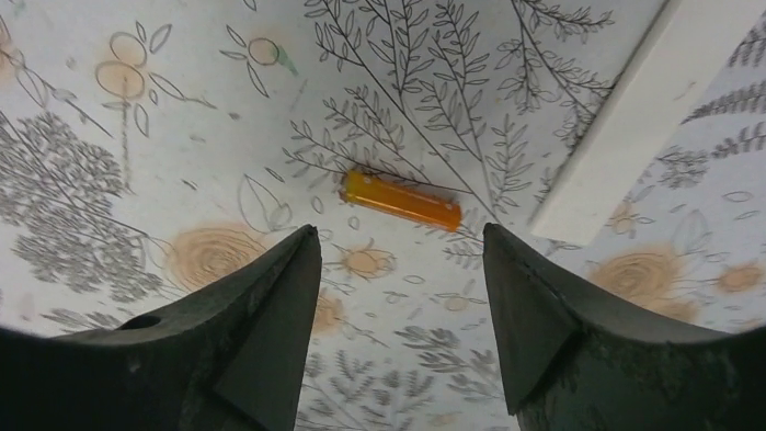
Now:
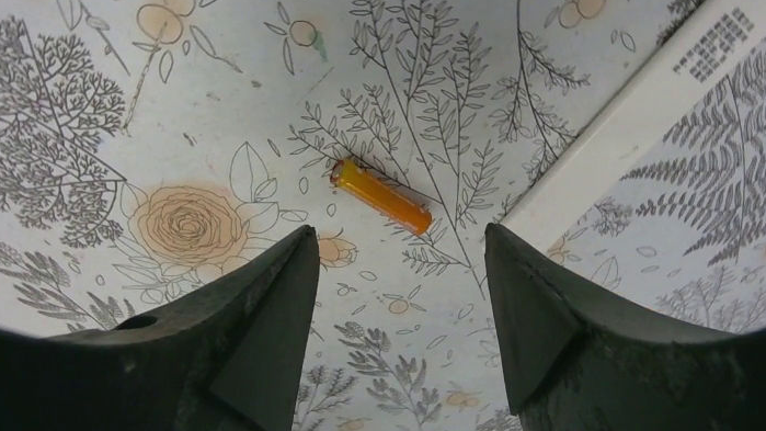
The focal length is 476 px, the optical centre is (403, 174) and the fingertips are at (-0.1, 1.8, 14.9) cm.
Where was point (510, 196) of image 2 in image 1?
[549, 170]
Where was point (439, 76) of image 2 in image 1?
[427, 58]
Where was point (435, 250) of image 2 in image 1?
[479, 242]
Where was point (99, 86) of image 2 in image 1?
[88, 153]
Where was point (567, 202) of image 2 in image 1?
[618, 163]
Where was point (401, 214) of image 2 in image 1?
[425, 215]
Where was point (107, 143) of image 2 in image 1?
[117, 204]
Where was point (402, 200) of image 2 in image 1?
[423, 200]
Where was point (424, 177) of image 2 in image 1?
[443, 170]
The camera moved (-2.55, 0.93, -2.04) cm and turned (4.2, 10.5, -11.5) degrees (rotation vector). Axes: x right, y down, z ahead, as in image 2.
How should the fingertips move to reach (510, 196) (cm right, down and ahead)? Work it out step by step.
In image 1: (549, 170)
Lens distortion: small
Without the rotation = (549, 170) rotated by (-4.2, -10.5, 11.5) degrees = (453, 224)
Parallax in x = 453 - 510 = -57 px
Pixels from centre = 453 - 403 = 50 px
Depth = (focal length * move right - pixels from centre * move ahead) / parallax = (476 * (-2.55) - 50 * (-2.04)) / (-57) = (-1213.8 - (-102)) / (-57) = -1111.8 / (-57) = 19.5 cm
Right of the camera = (x - centre x) * depth / focal length = (510 - 403) * 19.5 / 476 = 4.4 cm
Down from the camera = (y - centre y) * depth / focal length = (196 - 174) * 19.5 / 476 = 0.9 cm
From the fingertips = (right, down, depth) - fingertips = (4.4, 0.9, 19.5) - (-0.1, 1.8, 14.9) = (4.5, -0.9, 4.6) cm
Would closing now pinch that exact spot? no
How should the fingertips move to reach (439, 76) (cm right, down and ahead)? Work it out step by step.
In image 1: (427, 58)
Lens distortion: small
Without the rotation = (427, 58) rotated by (-4.2, -10.5, 11.5) degrees = (359, 92)
Parallax in x = 359 - 439 = -80 px
Pixels from centre = 359 - 403 = -44 px
Depth = (focal length * move right - pixels from centre * move ahead) / parallax = (476 * (-2.55) - (-44) * (-2.04)) / (-80) = (-1213.8 - 89.76) / (-80) = -1303.56 / (-80) = 16.3 cm
Right of the camera = (x - centre x) * depth / focal length = (439 - 403) * 16.3 / 476 = 1.2 cm
Down from the camera = (y - centre y) * depth / focal length = (76 - 174) * 16.3 / 476 = -3.4 cm
From the fingertips = (right, down, depth) - fingertips = (1.2, -3.4, 16.3) - (-0.1, 1.8, 14.9) = (1.3, -5.2, 1.4) cm
Would closing now pinch that exact spot? no
